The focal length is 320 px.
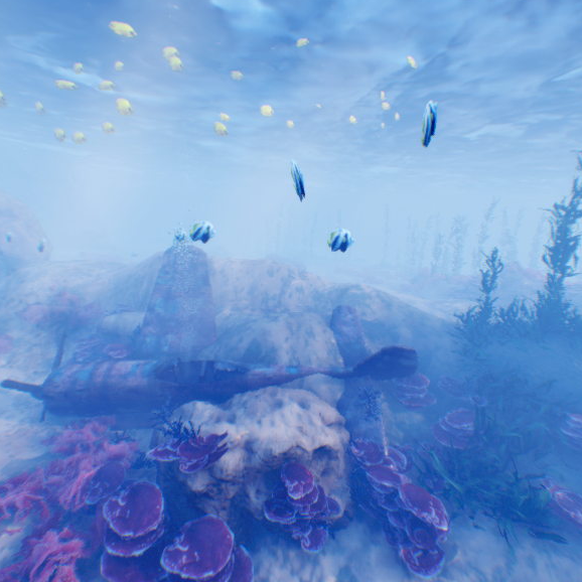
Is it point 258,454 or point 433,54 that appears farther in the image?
point 433,54

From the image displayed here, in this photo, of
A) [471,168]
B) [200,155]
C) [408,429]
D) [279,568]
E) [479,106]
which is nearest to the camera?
[279,568]

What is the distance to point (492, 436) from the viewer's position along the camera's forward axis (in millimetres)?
8657

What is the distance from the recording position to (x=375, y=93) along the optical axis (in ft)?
57.9

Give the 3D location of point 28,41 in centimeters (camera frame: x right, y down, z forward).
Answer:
(-1216, -1160, 1513)

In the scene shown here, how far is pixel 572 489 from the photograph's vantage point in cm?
759

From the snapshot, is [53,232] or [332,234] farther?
[53,232]

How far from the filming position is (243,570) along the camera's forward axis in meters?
6.23

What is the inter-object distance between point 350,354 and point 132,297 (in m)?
11.2

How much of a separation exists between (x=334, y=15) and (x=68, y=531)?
16.4 metres

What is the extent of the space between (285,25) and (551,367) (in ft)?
50.1

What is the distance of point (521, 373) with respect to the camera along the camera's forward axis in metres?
9.68

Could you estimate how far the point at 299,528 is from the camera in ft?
21.6

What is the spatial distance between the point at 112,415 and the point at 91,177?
83.6 meters

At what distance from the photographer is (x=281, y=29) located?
41.0ft

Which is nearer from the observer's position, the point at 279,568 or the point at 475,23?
the point at 279,568

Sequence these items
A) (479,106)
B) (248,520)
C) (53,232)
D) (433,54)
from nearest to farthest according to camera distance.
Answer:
(248,520) → (433,54) → (479,106) → (53,232)

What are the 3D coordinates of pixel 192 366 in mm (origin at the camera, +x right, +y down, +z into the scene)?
(-2951, 2262, 9906)

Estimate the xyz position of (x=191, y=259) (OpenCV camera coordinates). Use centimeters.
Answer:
(-424, -138, 1399)

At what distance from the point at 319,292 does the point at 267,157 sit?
28049mm

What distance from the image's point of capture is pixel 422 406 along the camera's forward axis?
33.1 feet

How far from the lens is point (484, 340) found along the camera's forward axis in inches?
439

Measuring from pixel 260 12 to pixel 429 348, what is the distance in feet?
45.1
